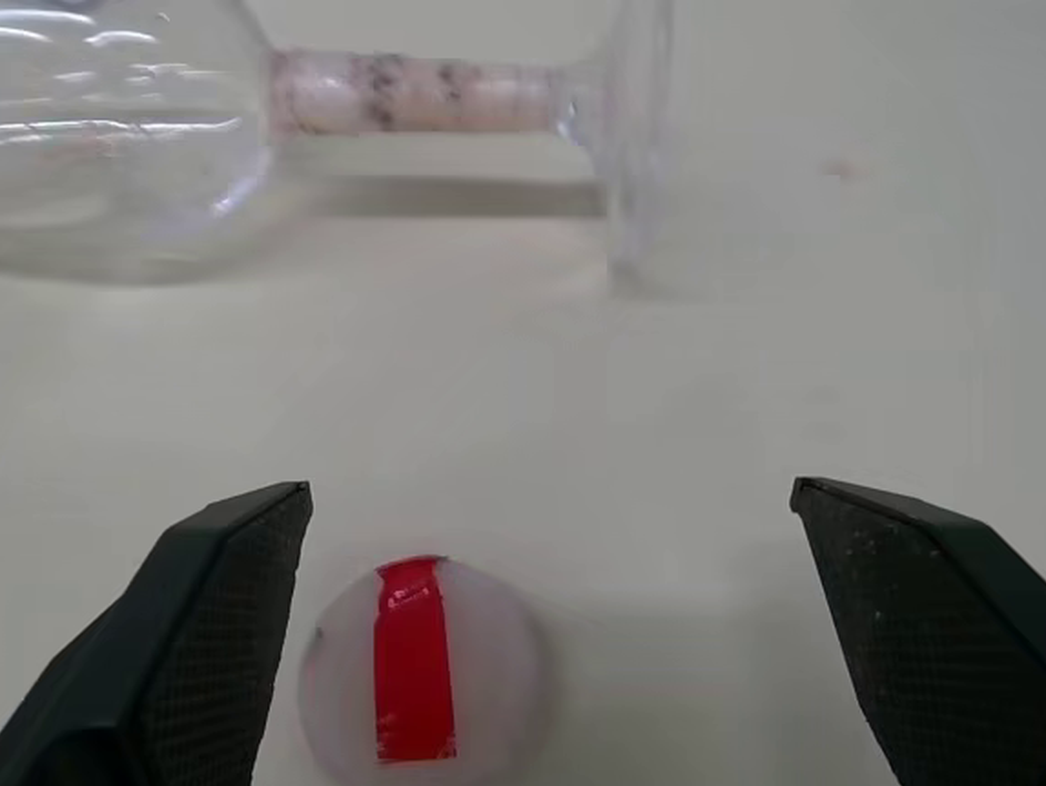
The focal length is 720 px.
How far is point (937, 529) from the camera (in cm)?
7.3
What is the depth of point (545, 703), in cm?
10.7
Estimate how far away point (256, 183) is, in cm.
17.8
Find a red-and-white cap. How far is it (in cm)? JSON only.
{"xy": [423, 679], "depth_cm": 10.3}
